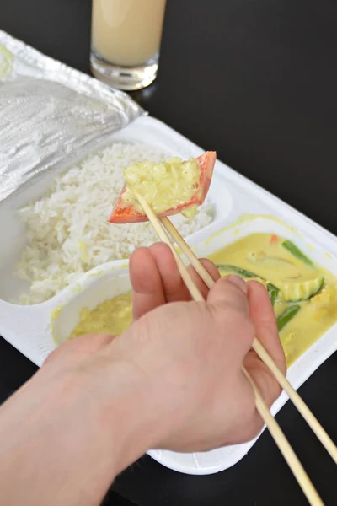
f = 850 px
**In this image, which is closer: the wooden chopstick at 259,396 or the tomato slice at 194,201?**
wooden chopstick

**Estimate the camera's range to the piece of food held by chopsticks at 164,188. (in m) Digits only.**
0.453

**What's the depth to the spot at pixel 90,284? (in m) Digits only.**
0.522

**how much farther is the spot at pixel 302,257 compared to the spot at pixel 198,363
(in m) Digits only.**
0.210

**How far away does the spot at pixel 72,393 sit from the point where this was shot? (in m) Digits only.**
0.349

